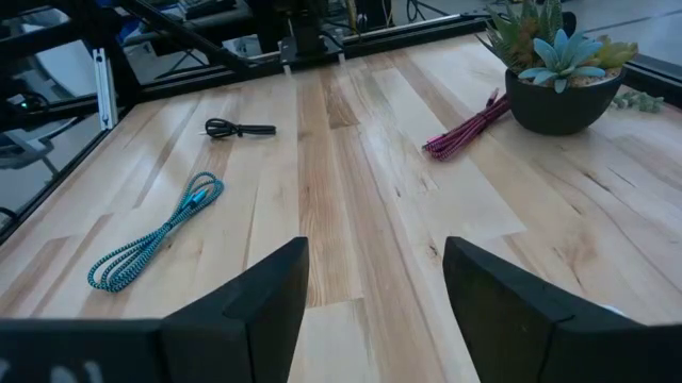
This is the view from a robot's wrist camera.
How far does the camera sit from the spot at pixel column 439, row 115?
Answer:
I'd say 44.0 cm.
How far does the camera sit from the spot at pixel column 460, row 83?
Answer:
I'd say 51.1 cm.
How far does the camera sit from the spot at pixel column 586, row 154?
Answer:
I'd say 32.2 cm.
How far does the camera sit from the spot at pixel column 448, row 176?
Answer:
I'd say 33.3 cm.
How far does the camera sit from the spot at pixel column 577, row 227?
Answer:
I'd say 25.3 cm.
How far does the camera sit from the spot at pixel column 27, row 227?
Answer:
I'd say 38.5 cm.
